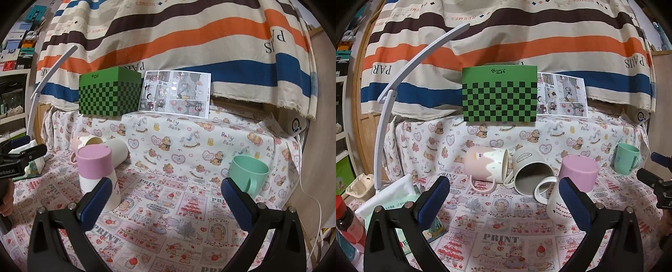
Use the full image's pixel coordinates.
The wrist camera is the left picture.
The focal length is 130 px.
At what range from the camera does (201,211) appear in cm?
21.3

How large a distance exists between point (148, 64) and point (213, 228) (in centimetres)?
50.3

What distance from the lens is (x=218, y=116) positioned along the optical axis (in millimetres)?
361

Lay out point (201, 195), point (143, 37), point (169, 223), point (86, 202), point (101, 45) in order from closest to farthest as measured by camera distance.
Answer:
point (86, 202), point (169, 223), point (201, 195), point (101, 45), point (143, 37)

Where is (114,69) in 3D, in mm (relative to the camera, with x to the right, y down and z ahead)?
(-132, -180, 269)

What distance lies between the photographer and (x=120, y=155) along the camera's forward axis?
1.039 ft

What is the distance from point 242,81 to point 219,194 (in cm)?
28.7

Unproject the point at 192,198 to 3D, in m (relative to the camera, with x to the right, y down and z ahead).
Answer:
(0.052, 0.121, 0.250)

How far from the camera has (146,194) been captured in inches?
9.82

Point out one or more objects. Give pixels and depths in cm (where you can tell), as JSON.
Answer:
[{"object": "mint green cup", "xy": [248, 175], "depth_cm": 19.8}, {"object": "wooden wall", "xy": [315, 157]}]

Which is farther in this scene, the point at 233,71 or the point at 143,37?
the point at 143,37

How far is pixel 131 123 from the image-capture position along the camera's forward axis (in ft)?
1.066

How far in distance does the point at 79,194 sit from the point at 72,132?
12.86 inches

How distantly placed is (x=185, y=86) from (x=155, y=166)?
25.8cm

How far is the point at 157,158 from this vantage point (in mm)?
337

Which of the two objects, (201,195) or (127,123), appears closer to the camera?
(201,195)

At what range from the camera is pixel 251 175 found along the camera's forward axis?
192mm

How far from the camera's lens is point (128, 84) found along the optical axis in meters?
0.325
